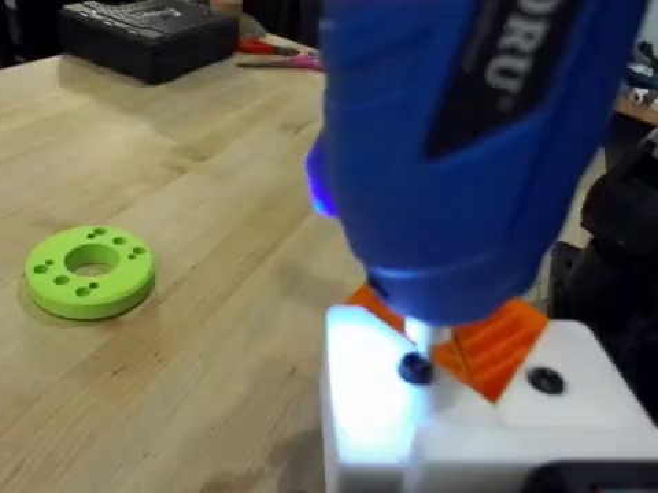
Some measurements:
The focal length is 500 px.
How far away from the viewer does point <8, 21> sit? Roughly 230.8 centimetres.
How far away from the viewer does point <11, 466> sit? Roughly 25.6 centimetres.
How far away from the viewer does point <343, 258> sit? Roughly 46.6 centimetres.
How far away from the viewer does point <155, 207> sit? Roughly 46.3 centimetres.
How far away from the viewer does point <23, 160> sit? Roughly 47.6 centimetres.
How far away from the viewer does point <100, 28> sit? Roughly 65.6 centimetres.
